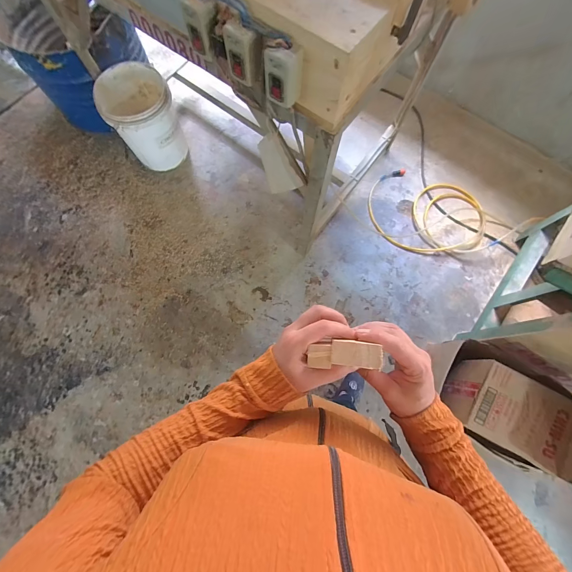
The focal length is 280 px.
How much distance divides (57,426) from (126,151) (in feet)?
4.512

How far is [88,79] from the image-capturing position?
137.8 centimetres

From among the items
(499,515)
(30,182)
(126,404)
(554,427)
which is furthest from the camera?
(30,182)

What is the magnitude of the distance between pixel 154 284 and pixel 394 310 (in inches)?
45.84

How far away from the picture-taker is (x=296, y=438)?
0.299m

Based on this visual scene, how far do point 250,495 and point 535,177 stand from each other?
6.724 feet

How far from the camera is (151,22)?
0.737 metres

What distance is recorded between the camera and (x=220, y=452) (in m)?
0.208

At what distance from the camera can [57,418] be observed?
46.63 inches

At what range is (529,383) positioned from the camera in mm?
888

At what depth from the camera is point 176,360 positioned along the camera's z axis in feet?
4.200

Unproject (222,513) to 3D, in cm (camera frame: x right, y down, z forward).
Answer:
(-3.8, 13.7, 17.1)

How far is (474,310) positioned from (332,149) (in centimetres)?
113.4

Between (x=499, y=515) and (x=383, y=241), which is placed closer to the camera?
(x=499, y=515)

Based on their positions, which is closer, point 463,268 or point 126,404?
point 126,404

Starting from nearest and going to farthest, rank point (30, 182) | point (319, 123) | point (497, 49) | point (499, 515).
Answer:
point (499, 515) → point (319, 123) → point (497, 49) → point (30, 182)

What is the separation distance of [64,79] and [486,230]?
213.9 cm

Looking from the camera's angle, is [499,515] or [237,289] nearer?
[499,515]

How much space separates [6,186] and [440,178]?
240.8 cm

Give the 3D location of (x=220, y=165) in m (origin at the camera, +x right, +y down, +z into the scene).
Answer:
(-0.361, -0.664, 1.567)

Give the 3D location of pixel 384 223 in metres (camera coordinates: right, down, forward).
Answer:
(0.510, -0.321, 1.472)

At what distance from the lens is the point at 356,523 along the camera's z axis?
17.7 cm

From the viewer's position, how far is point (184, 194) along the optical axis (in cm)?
153.4
